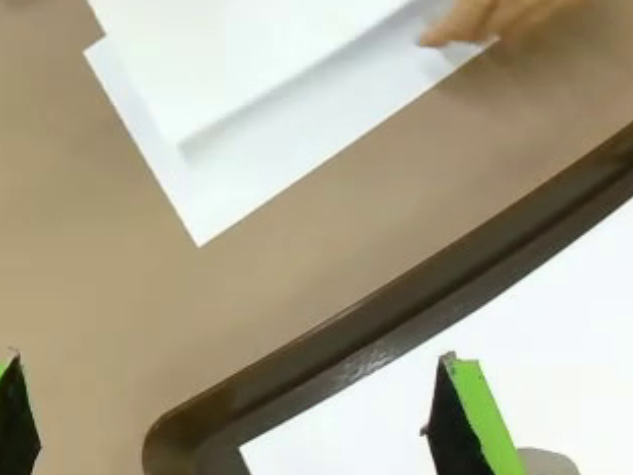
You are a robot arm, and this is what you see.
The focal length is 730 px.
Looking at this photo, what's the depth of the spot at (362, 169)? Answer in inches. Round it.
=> 19
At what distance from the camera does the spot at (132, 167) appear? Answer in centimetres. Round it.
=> 51
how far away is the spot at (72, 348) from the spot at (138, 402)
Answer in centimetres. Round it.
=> 6
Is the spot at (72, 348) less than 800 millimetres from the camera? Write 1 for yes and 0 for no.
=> 1
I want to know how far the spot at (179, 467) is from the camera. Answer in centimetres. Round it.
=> 42
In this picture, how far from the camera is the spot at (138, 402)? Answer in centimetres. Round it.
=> 45
